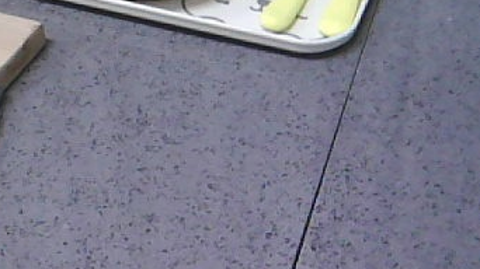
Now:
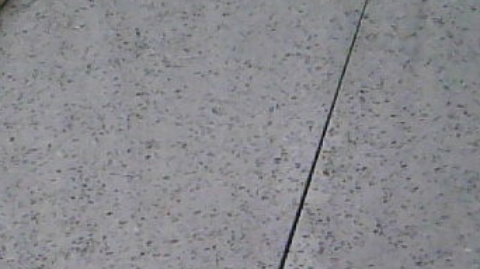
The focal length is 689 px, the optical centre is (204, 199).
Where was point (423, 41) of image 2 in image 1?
[403, 122]
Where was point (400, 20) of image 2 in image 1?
[383, 101]
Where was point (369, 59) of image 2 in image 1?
[354, 139]
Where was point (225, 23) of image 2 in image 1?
[220, 101]
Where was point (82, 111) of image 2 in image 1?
[87, 185]
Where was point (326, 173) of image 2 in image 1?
[313, 248]
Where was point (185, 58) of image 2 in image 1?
[184, 135]
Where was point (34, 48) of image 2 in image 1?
[43, 123]
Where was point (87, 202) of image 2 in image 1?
out of view
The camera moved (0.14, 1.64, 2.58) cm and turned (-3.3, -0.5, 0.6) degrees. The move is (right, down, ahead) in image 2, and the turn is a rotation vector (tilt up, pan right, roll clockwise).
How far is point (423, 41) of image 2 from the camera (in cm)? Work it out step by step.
Same point in image 1: (403, 122)
Lens distortion: small
Corrected for the turn = (403, 122) rotated by (3.3, 0.5, -0.6) degrees = (410, 79)
Shift in y = 79 − 41 = 38 px
Pixels from centre = 79 − 199 = -120 px
Depth = (focal length × move down − pixels from centre × move ahead) / shift = (689 × 1.64 − (-120) × 2.58) / 38 = (1129.96 − (-309.6)) / 38 = 1439.56 / 38 = 37.9 cm
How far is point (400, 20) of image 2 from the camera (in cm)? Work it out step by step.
Same point in image 1: (383, 101)
Lens distortion: small
Corrected for the turn = (383, 101) rotated by (3.3, 0.5, -0.6) degrees = (390, 58)
Shift in y = 58 − 20 = 38 px
Pixels from centre = 58 − 199 = -141 px
Depth = (focal length × move down − pixels from centre × move ahead) / shift = (689 × 1.64 − (-141) × 2.58) / 38 = (1129.96 − (-363.78)) / 38 = 1493.74 / 38 = 39.3 cm
